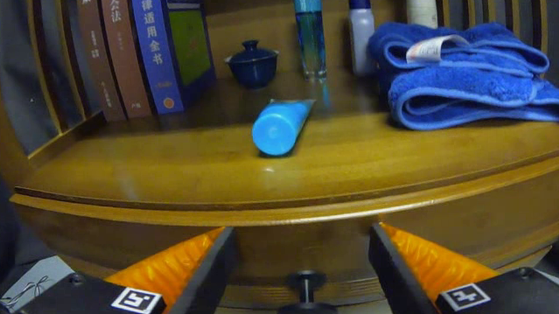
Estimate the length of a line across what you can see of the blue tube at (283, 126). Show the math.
True size ≈ 3.2 cm
Opposite edges: (258, 116), (300, 133)
Size in the image = √((300 - 258)² + (133 - 116)²) = 45 px
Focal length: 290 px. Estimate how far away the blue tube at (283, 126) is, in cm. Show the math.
Distance from the camera = focal length · true size / size in the image = 290 · 3.2 / 45 = 20.6 cm
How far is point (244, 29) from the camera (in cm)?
44.0
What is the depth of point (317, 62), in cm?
38.7
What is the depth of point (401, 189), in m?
0.146
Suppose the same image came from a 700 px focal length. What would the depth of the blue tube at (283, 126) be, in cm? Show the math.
Distance from the camera = focal length · true size / size in the image = 700 · 3.2 / 45 = 49.8 cm
